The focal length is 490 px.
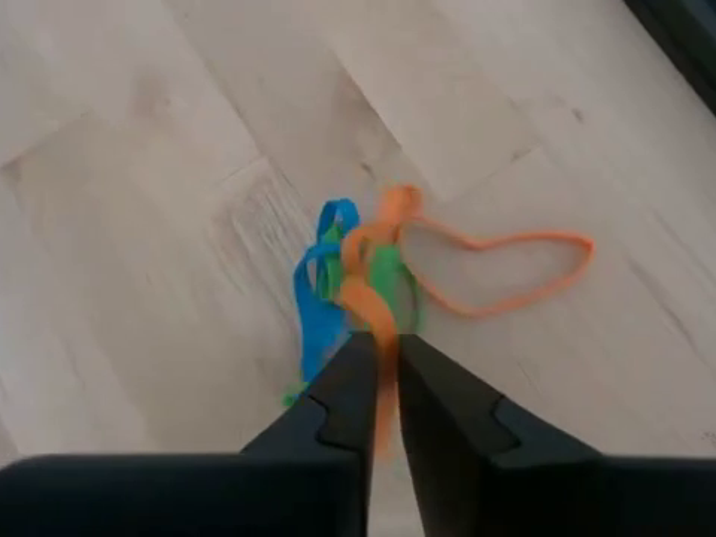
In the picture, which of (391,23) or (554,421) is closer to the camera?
(554,421)

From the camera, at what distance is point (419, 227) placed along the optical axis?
187 millimetres

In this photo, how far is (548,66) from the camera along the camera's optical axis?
19.6cm

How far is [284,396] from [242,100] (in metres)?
0.12

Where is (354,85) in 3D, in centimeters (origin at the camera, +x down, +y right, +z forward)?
(-7.4, -0.2, 19.5)

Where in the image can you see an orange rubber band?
(376,305)

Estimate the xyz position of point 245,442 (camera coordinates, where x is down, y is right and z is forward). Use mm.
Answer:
(64, -42, 177)

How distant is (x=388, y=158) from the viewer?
19.1cm

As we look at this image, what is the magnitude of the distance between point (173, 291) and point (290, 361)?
52mm

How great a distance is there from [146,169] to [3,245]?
6.4 centimetres

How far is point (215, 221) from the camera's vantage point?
0.616 ft

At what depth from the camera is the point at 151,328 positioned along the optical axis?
18.2cm

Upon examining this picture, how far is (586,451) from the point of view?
0.207 feet

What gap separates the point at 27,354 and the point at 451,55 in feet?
0.67

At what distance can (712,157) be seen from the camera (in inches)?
7.54

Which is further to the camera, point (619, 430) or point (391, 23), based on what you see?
point (391, 23)

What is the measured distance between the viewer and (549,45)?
7.77 inches
